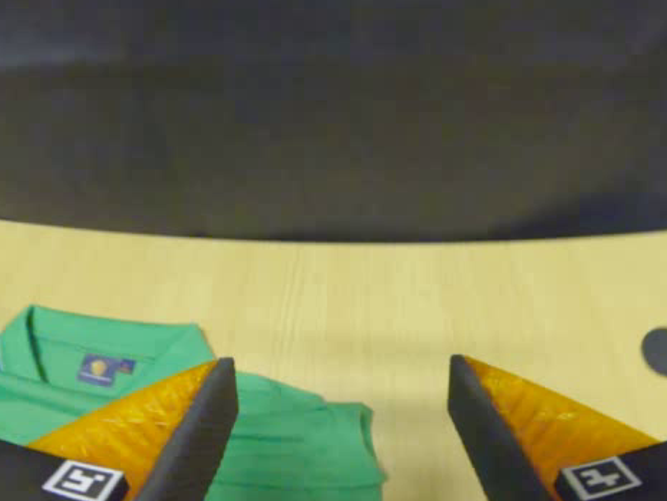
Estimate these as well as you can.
Prompt: What's the z-distance of the spot at 118,336 from the camera, in mm? Roughly is fine. Return JSON.
Response: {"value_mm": 303}

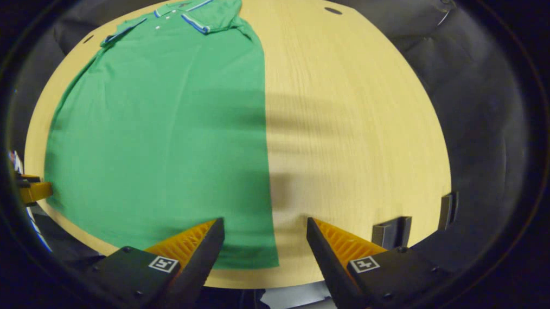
Prompt: What's the z-distance of the spot at 115,145 from the camera, in mm? Roughly is fine. Return JSON.
Response: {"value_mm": 128}

